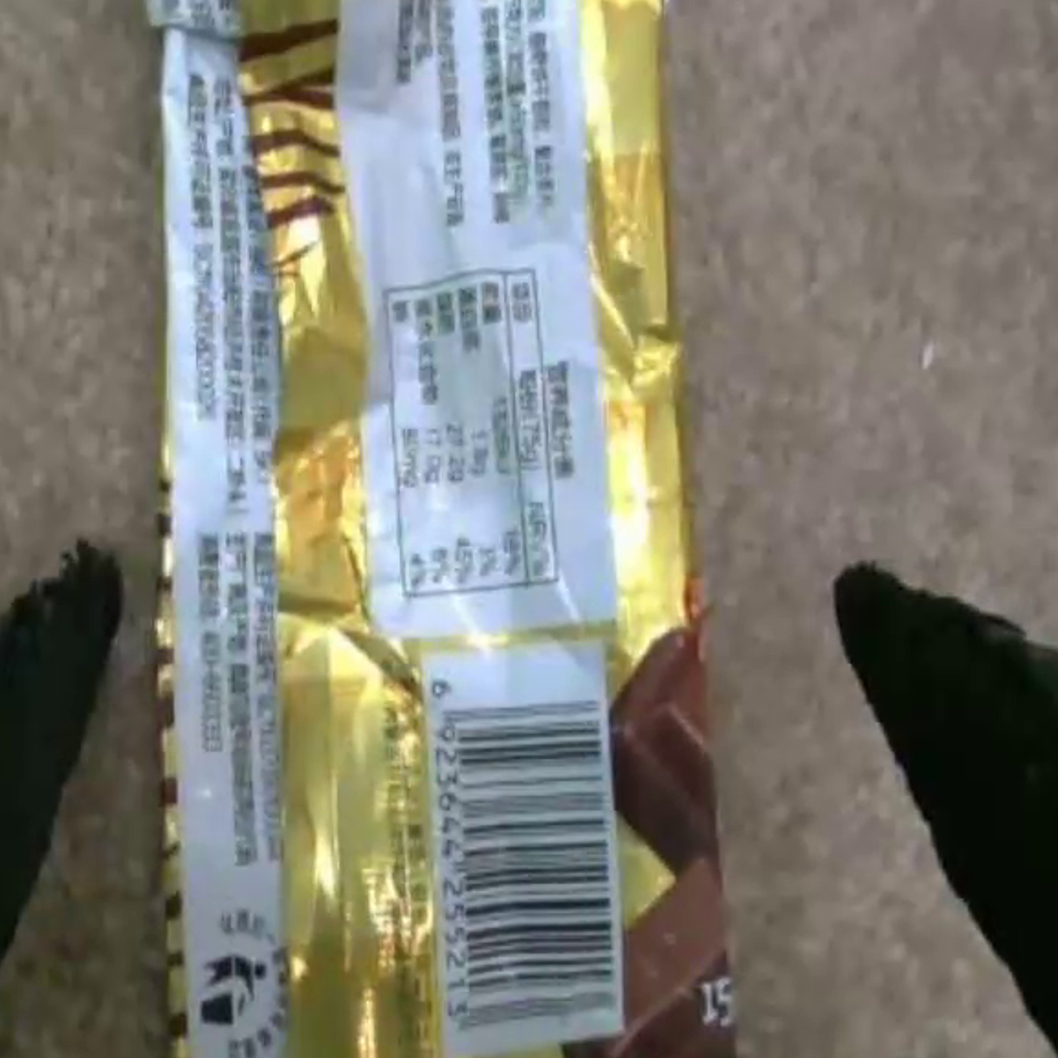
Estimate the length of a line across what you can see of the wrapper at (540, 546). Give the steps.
Actual span ~ 5.8 cm
Endpoints: (277, 559), (689, 540)
Span in pixels = sqrt((689 - 277)**2 + (559 - 540)**2) = 412 px
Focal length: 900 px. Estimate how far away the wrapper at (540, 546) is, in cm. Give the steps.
Distance = focal length * actual span / span in pixels = 900 * 5.8 / 412 = 12.7 cm
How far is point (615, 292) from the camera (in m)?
0.125
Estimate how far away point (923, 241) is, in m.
0.171
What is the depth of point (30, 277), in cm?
11.8
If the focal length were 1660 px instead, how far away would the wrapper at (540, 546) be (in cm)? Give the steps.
Distance = focal length * actual span / span in pixels = 1660 * 5.8 / 412 = 23.4 cm
